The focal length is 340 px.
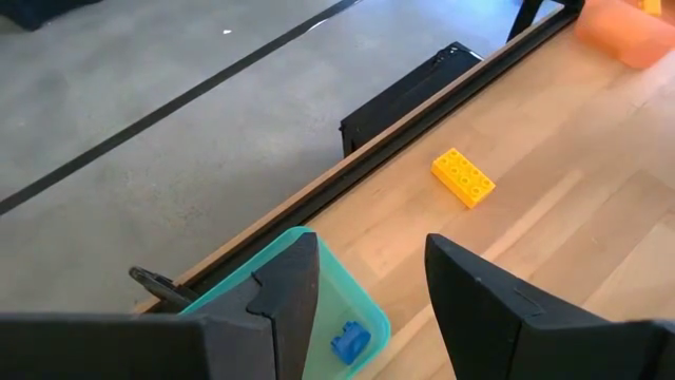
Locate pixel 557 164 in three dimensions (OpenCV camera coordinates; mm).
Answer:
(257, -35, 401)

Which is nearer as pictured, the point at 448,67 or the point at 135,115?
the point at 448,67

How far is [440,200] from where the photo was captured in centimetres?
38.8

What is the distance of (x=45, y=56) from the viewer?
69.65 inches

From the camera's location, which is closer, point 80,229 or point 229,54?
point 80,229

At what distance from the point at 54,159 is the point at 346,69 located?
1.343m

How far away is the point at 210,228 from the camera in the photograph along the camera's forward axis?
1.251 meters

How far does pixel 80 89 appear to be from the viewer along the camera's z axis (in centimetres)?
164.2

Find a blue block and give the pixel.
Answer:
(350, 343)

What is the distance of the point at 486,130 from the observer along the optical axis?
431mm

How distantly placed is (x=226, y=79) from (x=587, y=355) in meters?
1.776

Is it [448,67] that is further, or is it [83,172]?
[83,172]

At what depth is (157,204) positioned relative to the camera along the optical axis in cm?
131.2

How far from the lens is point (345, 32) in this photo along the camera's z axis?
1.765m

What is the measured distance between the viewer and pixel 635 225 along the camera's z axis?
0.360 meters

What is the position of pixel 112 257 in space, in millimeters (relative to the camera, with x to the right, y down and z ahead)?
(-819, 226, 1218)

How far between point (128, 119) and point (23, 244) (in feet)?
2.061

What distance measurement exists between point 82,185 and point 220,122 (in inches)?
23.76
